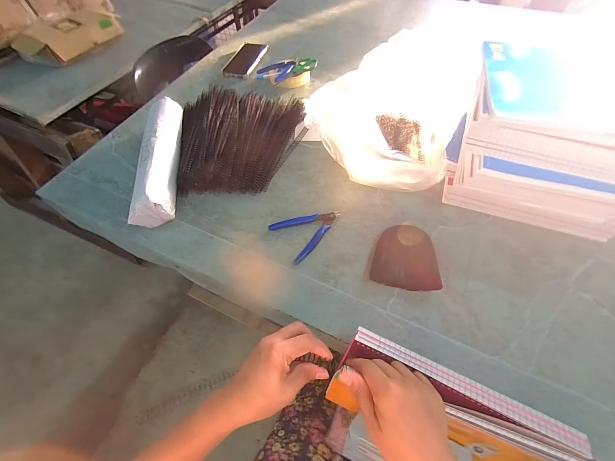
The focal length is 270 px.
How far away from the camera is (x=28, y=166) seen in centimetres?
131.7

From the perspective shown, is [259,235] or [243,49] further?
[243,49]

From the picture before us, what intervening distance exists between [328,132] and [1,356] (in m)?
1.599

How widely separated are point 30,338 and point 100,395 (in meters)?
0.382

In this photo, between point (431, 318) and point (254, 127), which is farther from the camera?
point (254, 127)

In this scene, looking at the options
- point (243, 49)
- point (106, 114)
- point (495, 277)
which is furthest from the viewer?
point (106, 114)

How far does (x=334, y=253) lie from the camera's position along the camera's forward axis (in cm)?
44.5

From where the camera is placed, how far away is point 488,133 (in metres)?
0.375

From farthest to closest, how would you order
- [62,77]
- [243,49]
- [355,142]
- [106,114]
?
[106,114] > [62,77] > [243,49] > [355,142]

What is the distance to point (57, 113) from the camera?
928mm

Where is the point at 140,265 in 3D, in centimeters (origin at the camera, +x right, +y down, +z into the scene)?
(-80.5, 16.9, 129.8)

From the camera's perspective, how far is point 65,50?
1.083m

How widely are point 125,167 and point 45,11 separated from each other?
1348 millimetres

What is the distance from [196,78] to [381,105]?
1.727ft

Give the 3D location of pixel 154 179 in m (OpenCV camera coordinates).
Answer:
(-0.267, -0.090, 0.471)

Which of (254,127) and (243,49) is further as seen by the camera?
(243,49)

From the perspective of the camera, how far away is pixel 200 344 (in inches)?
47.64

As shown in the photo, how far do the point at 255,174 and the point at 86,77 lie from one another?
1068 millimetres

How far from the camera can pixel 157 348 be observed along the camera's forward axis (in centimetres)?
120.8

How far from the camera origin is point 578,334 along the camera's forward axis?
14.23 inches

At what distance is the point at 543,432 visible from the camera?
27.6 centimetres

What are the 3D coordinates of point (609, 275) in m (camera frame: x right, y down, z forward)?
(0.456, 0.068, 0.407)

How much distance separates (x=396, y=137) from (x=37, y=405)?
1.625 meters
